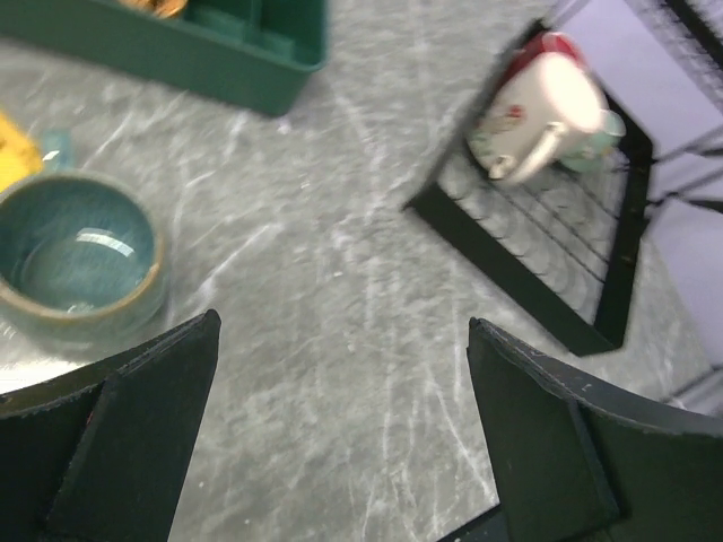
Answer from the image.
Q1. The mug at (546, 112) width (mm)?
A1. I'd say 99 mm.

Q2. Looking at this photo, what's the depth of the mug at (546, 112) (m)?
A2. About 0.453 m from the camera.

